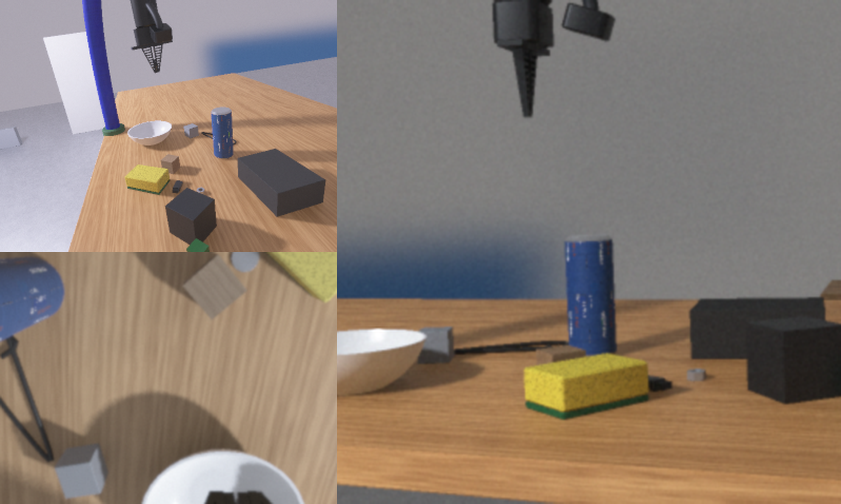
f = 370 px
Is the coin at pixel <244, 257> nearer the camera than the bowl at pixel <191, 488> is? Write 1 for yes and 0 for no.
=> 1
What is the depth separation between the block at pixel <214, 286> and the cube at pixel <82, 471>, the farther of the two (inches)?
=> 2.5 in
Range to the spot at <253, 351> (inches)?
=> 13.1 in
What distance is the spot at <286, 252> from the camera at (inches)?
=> 10.6 in
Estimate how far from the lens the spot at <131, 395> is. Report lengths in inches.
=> 13.9 in
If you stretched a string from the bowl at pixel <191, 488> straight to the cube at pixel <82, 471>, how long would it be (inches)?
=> 4.4 in
